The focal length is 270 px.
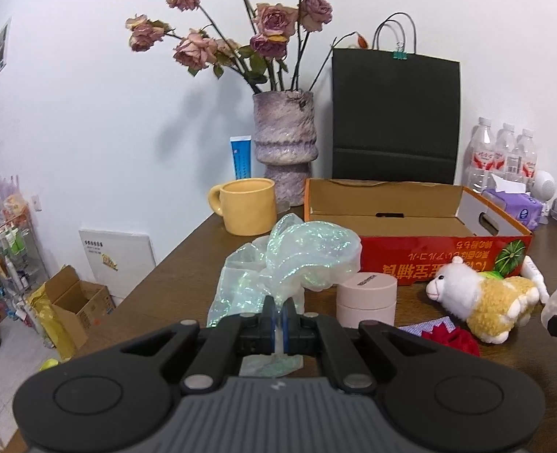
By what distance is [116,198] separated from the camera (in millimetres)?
831

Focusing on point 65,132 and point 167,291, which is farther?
point 65,132

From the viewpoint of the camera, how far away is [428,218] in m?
0.495

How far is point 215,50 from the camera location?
0.387 m

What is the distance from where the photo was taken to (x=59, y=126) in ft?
2.524

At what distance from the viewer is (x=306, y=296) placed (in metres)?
0.307

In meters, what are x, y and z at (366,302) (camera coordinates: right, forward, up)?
(0.073, 0.211, -0.062)

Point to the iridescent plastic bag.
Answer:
(297, 260)

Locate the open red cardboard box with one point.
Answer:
[443, 251]

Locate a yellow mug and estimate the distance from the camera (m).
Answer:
[247,206], 0.440 m

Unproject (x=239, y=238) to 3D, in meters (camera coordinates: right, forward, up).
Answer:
(-0.065, 0.454, -0.021)

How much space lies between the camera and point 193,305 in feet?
0.982

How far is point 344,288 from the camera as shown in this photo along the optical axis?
0.730 ft

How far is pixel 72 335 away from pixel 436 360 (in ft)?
4.570

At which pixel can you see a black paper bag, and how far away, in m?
(395, 114), 0.448 m

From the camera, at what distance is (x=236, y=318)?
0.098 meters

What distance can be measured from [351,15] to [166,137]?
22.96 inches

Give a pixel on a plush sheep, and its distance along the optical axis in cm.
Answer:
(483, 300), 19.9 cm

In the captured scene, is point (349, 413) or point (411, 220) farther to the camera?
point (411, 220)

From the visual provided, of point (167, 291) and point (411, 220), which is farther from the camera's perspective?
point (411, 220)

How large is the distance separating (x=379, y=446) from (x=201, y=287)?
32.3 cm

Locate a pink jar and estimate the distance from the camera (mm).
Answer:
[366,300], 211 mm

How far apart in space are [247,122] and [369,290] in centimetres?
55.0
